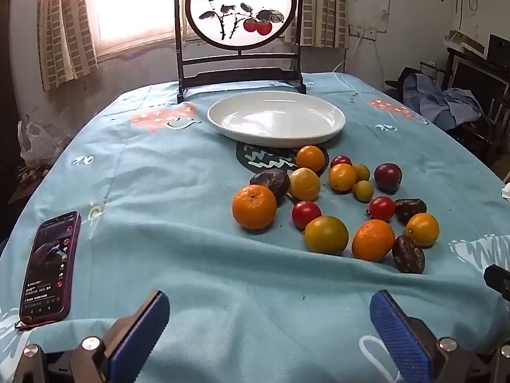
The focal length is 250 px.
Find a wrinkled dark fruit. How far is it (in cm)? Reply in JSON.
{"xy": [409, 257], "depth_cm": 20.1}
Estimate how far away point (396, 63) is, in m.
1.21
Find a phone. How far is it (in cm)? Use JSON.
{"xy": [61, 233], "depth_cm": 23.5}
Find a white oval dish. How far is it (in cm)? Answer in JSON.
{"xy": [263, 118], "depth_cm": 46.7}
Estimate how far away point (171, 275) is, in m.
0.21
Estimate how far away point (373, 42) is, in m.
1.13
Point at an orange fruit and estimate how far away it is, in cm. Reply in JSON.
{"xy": [253, 202], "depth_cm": 23.9}
